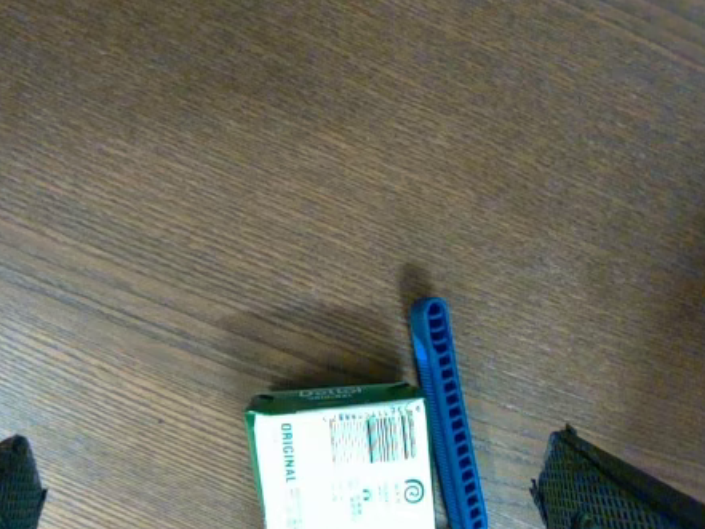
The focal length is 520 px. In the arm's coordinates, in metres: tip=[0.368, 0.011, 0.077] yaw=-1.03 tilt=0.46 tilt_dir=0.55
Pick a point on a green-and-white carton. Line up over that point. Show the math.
Green-and-white carton: at (341, 453)
Going straight down, the gripper lands at: (291, 376)
Error right in the image ≈ 0.015 m
Error up in the image ≈ -0.017 m
Image right, in the arm's axes = (cos(yaw), sin(yaw)) = (cos(-1.03), sin(-1.03)) = (0.515, -0.857)
Image up, in the arm's axes = (-sin(yaw), cos(yaw)) = (0.857, 0.515)
Move = error right × image right + error up × image up = 0.015 × (0.515, -0.857) + (-0.017) × (0.857, 0.515) = (-0.007, -0.022) m
Target = tip + move = (0.368, 0.011) + (-0.007, -0.022) = (0.361, -0.011) m
Distance to move = √((-0.007)² + (-0.022)²) = 0.023 m
Lined up already (within 0.02 m)? 0.023 ≥ 0.02, so no
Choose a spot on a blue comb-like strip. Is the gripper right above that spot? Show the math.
Blue comb-like strip: at (429, 312)
Going straight down, the gripper lands at: (291, 376)
Error right in the image ≈ 0.046 m
Error up in the image ≈ 0.024 m
Image right, in the arm's axes = (cos(yaw), sin(yaw)) = (cos(-1.03), sin(-1.03)) = (0.515, -0.857)
Image up, in the arm's axes = (-sin(yaw), cos(yaw)) = (0.857, 0.515)
Move = error right × image right + error up × image up = 0.046 × (0.515, -0.857) + 0.024 × (0.857, 0.515) = (0.044, -0.027) m
Target = tip + move = (0.368, 0.011) + (0.044, -0.027) = (0.412, -0.016) m
Distance to move = √(0.044² + (-0.027)²) = 0.052 m
Lined up (within 0.02 m)? 0.052 ≥ 0.02, so no
